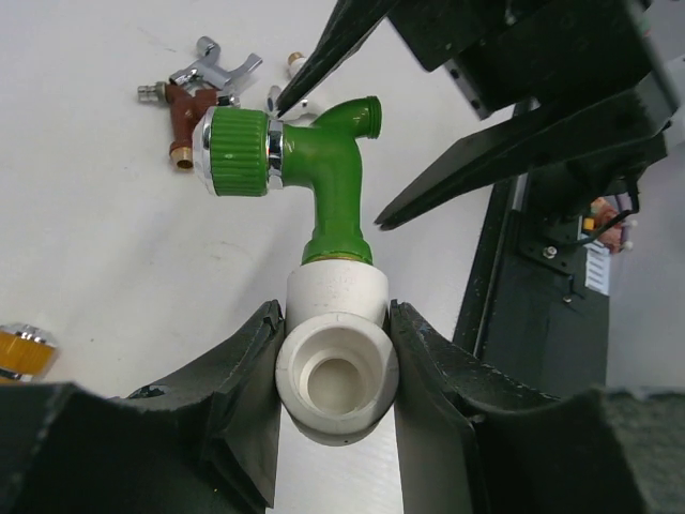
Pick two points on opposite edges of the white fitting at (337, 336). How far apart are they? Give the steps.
Actual size ≈ 5.7 cm
Edge pixels: (337, 260), (337, 444)
Apparent size = 444 − 260 = 184 px
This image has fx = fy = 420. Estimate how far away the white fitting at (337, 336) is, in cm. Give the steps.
Distance from the camera = focal length × actual size / apparent size = 420 × 5.7 / 184 = 13.0 cm
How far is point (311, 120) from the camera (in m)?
0.482
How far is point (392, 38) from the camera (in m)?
0.585
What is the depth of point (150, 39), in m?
0.485
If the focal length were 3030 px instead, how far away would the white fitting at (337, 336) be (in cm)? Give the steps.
Distance from the camera = focal length × actual size / apparent size = 3030 × 5.7 / 184 = 93.9 cm
